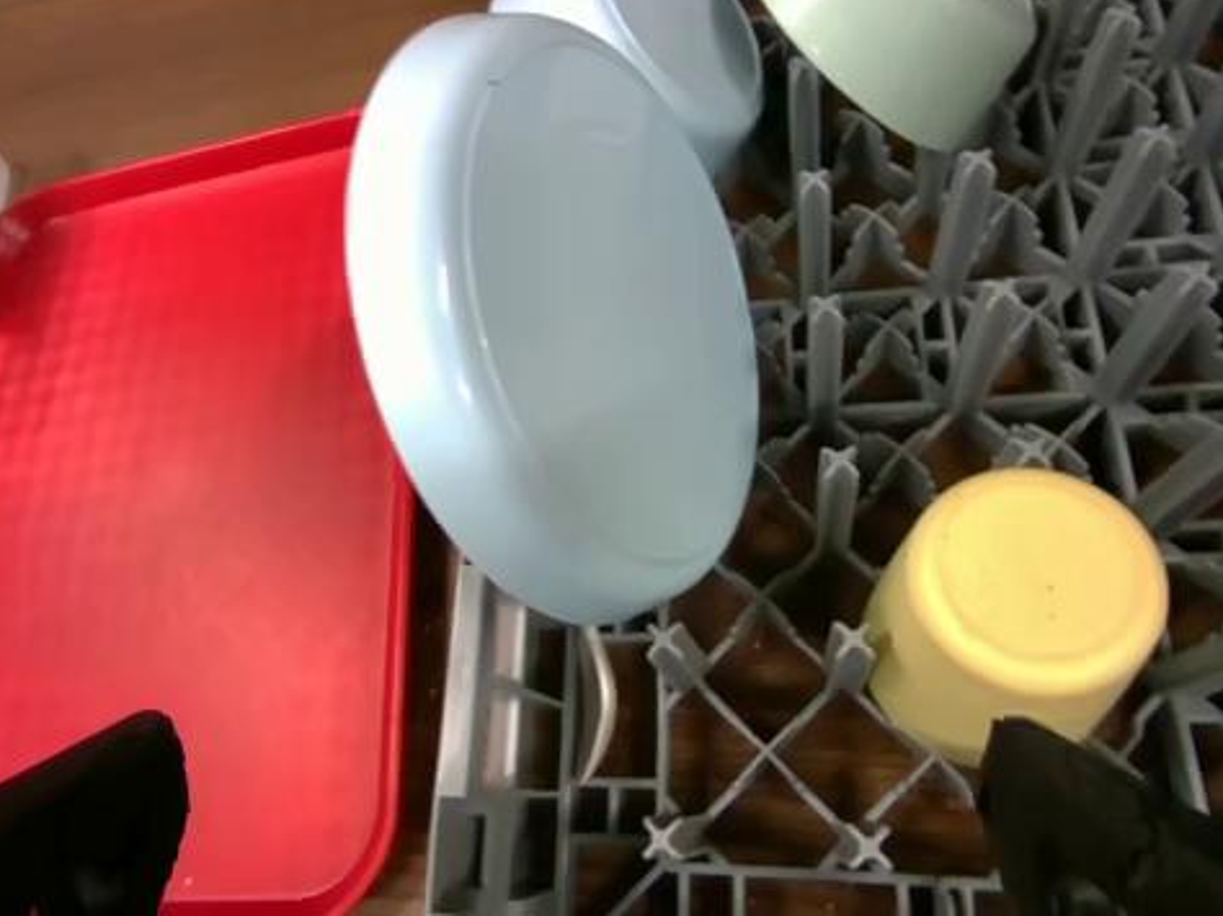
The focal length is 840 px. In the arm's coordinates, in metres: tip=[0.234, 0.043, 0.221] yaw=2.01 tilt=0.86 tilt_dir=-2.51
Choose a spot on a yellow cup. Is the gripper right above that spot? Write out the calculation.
Yellow cup: pixel (1025, 607)
Going straight down, the gripper lands at: (721, 793)
Error right in the image: about 0.082 m
Error up in the image: about 0.040 m
Image right, in the arm's axes = (cos(yaw), sin(yaw)) = (cos(2.01), sin(2.01)) = (-0.425, 0.905)
Image up, in the arm's axes = (-sin(yaw), cos(yaw)) = (-0.905, -0.425)
Move = error right * image right + error up * image up = 0.082 * (-0.425, 0.905) + 0.040 * (-0.905, -0.425) = (-0.071, 0.057) m
Goal = tip + move = (0.234, 0.043) + (-0.071, 0.057) = (0.163, 0.100) m
Length of the move = sqrt((-0.071)^2 + 0.057^2) = 0.091 m
Lined up (within 0.02 m)? 0.091 >= 0.02, so no
